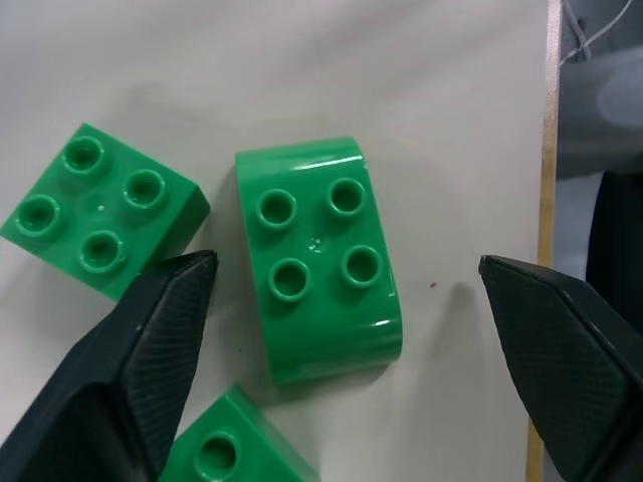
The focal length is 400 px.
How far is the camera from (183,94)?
11.7 cm

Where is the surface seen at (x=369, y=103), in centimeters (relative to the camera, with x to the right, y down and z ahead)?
(1.4, -4.2, 11.9)

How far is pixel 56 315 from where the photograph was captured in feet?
0.335

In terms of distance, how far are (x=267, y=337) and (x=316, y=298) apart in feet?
0.044

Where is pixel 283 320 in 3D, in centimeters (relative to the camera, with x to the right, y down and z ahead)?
(-0.8, 1.7, 8.5)

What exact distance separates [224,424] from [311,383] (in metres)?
0.026

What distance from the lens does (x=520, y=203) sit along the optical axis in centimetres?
11.5

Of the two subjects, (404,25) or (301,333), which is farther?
(404,25)

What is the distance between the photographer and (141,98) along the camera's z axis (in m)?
0.117

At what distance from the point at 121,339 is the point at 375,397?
0.068m

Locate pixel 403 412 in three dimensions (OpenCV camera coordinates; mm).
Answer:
(21, 45, 103)

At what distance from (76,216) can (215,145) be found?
4.1 centimetres

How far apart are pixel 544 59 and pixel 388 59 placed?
0.049 meters

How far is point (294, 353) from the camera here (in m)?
0.086

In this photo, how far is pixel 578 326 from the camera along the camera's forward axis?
6.5 centimetres

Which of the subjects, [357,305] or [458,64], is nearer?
[357,305]

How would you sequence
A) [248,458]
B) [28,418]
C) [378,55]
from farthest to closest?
1. [378,55]
2. [248,458]
3. [28,418]

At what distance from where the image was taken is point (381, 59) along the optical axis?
0.121 m

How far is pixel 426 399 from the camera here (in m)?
0.104

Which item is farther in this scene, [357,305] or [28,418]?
[357,305]

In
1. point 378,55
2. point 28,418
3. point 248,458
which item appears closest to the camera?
point 28,418

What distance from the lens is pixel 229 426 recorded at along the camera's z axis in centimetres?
8.5
